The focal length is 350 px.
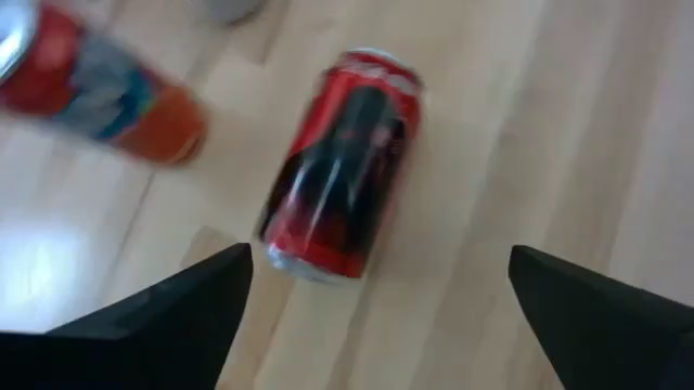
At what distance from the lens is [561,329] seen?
0.279ft

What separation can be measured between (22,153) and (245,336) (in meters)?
0.273

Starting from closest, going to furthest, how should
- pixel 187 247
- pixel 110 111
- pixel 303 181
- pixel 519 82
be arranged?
pixel 303 181 < pixel 110 111 < pixel 519 82 < pixel 187 247

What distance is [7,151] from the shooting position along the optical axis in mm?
318

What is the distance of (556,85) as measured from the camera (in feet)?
0.720

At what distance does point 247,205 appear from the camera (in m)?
0.254

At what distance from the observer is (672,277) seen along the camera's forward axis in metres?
0.186

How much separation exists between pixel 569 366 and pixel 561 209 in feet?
0.480

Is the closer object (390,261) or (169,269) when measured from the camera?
(390,261)

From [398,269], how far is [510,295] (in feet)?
0.217

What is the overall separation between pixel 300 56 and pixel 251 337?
0.206 m

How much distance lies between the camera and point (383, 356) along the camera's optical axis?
21.3 centimetres

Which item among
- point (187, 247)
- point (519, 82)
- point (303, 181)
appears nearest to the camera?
point (303, 181)

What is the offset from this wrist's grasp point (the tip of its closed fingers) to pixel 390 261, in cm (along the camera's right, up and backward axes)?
(1.6, -2.1, -11.3)

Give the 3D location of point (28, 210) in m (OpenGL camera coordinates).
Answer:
(-0.277, -0.010, -0.299)

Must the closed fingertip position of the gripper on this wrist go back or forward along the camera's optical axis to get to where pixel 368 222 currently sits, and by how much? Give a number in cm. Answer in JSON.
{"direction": "forward", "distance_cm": 7.1}

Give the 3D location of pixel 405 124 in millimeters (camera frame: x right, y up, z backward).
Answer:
(28, 39, -182)

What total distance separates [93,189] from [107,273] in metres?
0.073

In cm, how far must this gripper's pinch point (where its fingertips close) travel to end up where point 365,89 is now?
9.8

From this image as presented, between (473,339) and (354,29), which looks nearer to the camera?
(473,339)

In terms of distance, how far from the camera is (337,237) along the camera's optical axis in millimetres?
171

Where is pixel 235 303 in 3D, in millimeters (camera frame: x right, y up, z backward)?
(-30, -28, -93)

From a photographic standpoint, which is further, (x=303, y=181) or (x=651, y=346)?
(x=303, y=181)

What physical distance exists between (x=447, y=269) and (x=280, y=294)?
0.110 meters

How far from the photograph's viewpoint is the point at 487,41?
0.771ft

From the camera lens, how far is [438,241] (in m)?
0.218

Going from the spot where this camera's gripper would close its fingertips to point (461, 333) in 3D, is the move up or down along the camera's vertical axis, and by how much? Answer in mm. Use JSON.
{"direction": "down", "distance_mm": 60}
